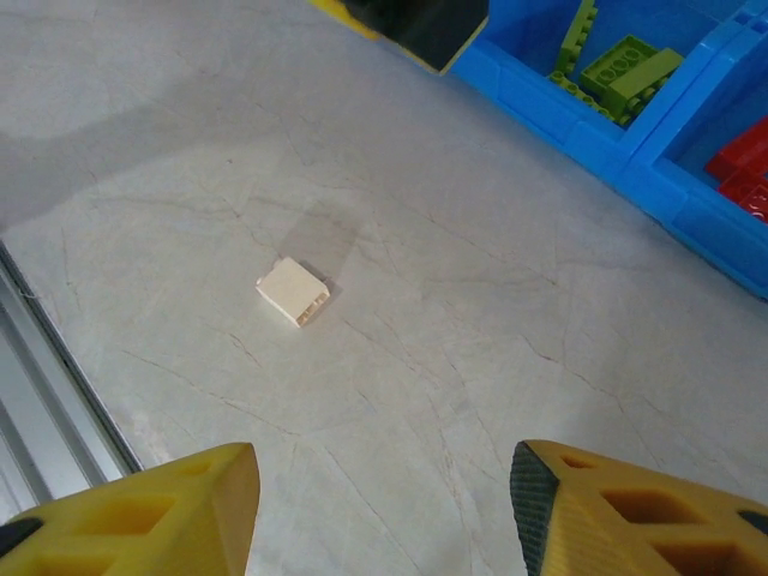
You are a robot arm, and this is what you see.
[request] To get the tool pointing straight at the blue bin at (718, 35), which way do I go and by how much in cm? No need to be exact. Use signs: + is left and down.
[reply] -18, -8
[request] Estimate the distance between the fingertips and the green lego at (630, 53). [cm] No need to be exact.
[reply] 43
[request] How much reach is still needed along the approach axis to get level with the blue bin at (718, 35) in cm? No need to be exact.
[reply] 22
